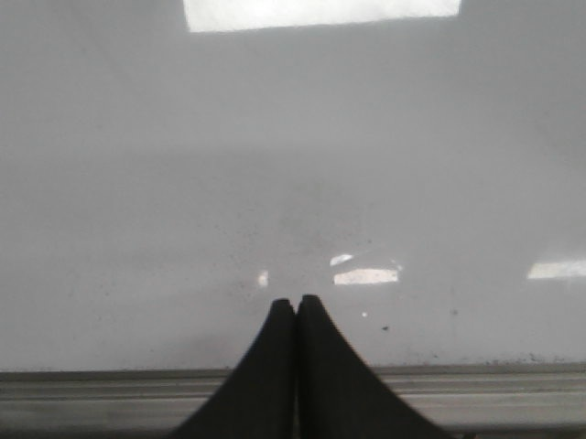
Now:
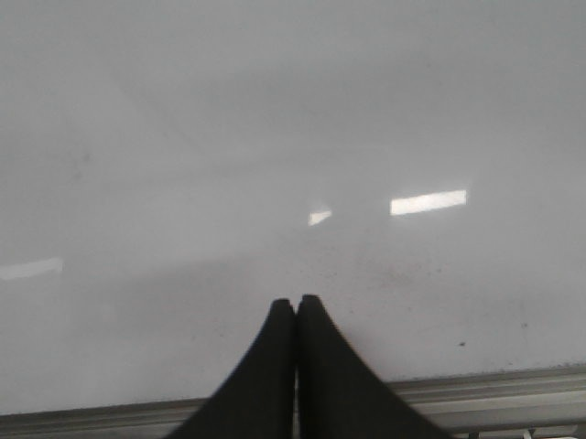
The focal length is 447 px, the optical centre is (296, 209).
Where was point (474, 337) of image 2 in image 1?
[399, 322]
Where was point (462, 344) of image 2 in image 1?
[386, 328]
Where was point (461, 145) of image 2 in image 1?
[408, 110]
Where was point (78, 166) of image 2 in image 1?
out of view
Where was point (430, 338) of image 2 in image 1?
[351, 319]
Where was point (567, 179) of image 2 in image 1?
[510, 161]
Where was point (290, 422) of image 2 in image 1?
on the gripper
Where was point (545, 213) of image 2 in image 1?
[485, 193]
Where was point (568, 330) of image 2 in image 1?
[499, 324]
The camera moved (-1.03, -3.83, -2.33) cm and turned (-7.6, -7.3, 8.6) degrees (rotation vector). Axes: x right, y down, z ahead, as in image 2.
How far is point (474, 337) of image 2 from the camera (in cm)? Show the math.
Same point in image 1: (399, 322)
Lens distortion: small
Without the rotation = (399, 322) rotated by (7.6, 7.3, -8.6) degrees = (470, 243)
Parallax in y = 243 − 337 = -94 px
Pixels from centre = 243 − 209 = 34 px
Depth = (focal length × move down − pixels from centre × move ahead) / parallax = (447 × (-3.83) − 34 × (-2.33)) / (-94) = (-1712.01 − (-79.22)) / (-94) = -1632.79 / (-94) = 17.4 cm
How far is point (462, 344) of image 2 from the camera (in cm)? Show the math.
Same point in image 1: (386, 328)
Lens distortion: small
Without the rotation = (386, 328) rotated by (7.6, 7.3, -8.6) degrees = (457, 250)
Parallax in y = 250 − 344 = -94 px
Pixels from centre = 250 − 209 = 41 px
Depth = (focal length × move down − pixels from centre × move ahead) / parallax = (447 × (-3.83) − 41 × (-2.33)) / (-94) = (-1712.01 − (-95.53)) / (-94) = -1616.48 / (-94) = 17.2 cm
